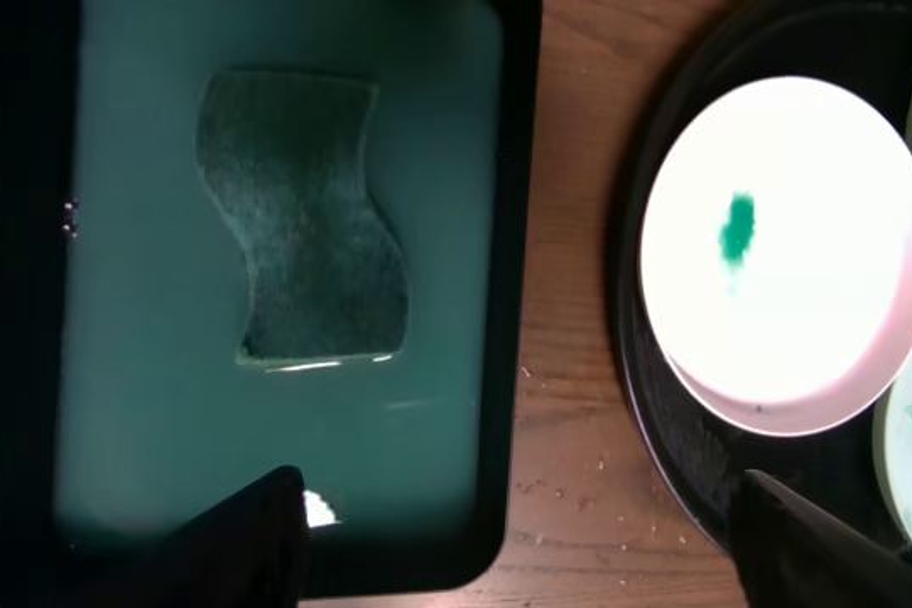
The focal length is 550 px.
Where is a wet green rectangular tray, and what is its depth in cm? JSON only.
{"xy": [48, 461], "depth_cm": 21.7}
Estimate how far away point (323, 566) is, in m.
0.240
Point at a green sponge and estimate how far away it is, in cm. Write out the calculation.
Position in the image: (284, 119)
Opposite edges: (279, 74), (324, 360)
Span in the image = sqrt((324 - 279)^2 + (360 - 74)^2) = 290 px
Physical span ≈ 12.3 cm
Distance from the camera = focal length * physical span / span in the image = 550 * 12.3 / 290 = 23.3 cm
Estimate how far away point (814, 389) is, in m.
0.301
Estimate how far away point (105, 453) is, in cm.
22.3
